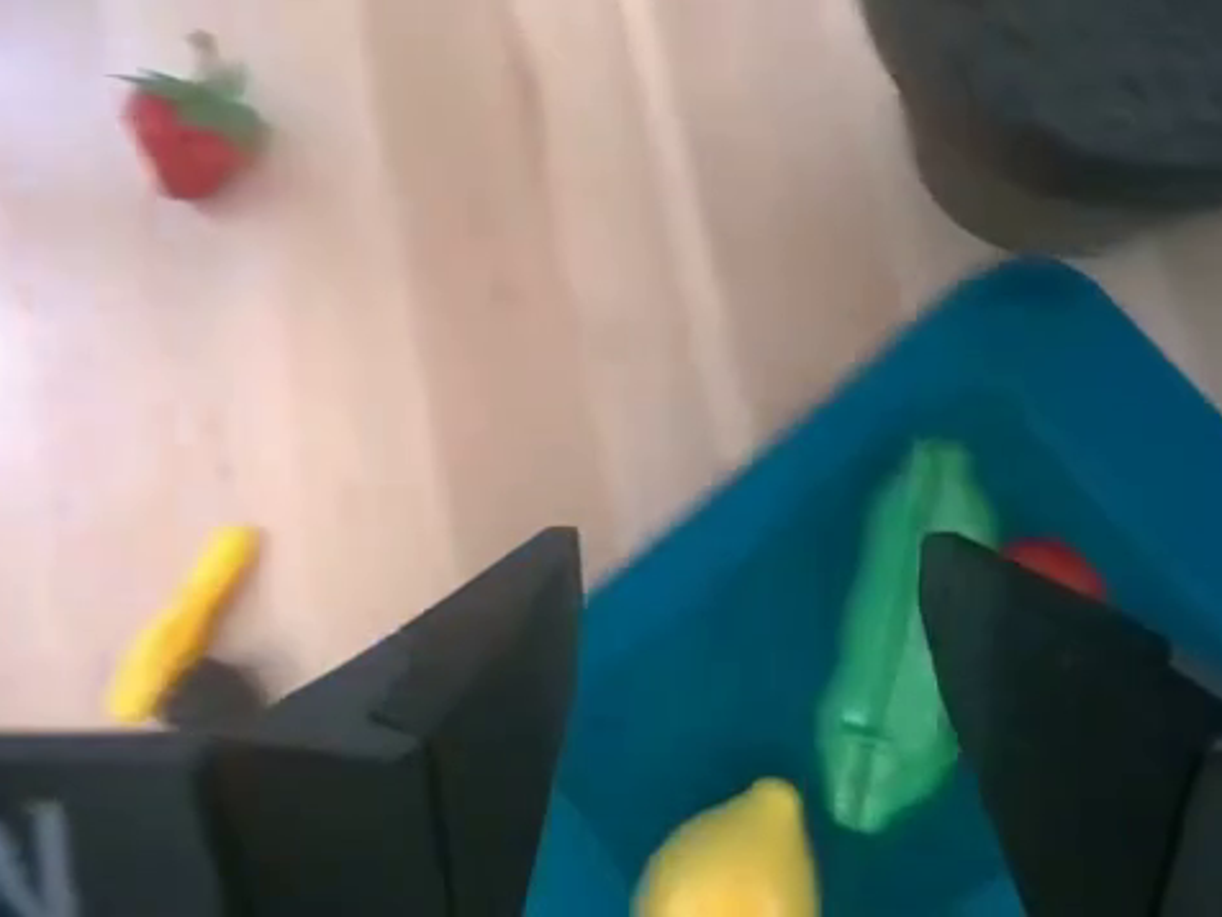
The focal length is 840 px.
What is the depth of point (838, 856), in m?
0.23
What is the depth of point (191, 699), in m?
0.24
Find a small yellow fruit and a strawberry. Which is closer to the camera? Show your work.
Small yellow fruit: at (730, 869), depth ≈ 19.5 cm
Strawberry: at (193, 122), depth ≈ 25.7 cm
Depths: 19.5 < 25.7
Answer: small yellow fruit
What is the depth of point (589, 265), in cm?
25.6
